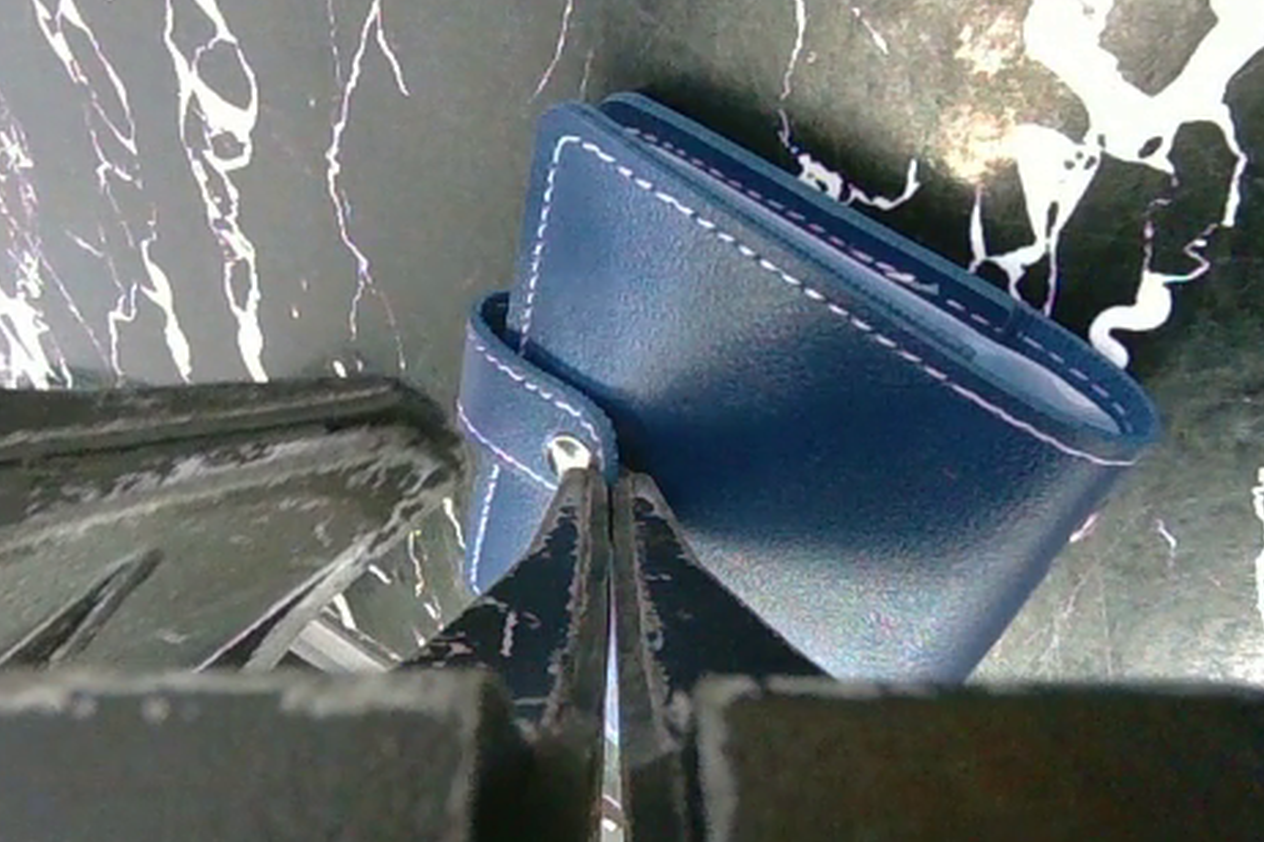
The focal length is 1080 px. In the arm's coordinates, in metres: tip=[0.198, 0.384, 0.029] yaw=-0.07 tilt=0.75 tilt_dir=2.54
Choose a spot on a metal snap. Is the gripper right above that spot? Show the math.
Metal snap: at (564, 452)
Going straight down, the gripper lands at: (696, 446)
Gap right in the image ≈ -0.008 m
Gap up in the image ≈ 0.005 m
Image right, in the arm's axes = (cos(yaw), sin(yaw)) = (cos(-0.07), sin(-0.07)) = (0.998, -0.070)
Image up, in the arm's axes = (-sin(yaw), cos(yaw)) = (0.070, 0.998)
Move = gap right × image right + gap up × image up = -0.008 × (0.998, -0.070) + 0.005 × (0.070, 0.998) = (-0.008, 0.006) m
New position = tip + move = (0.198, 0.384) + (-0.008, 0.006) = (0.190, 0.390) m
Distance to move = √((-0.008)² + 0.006²) = 0.010 m
Lined up (within 0.02 m)? 0.010 < 0.02, so yes
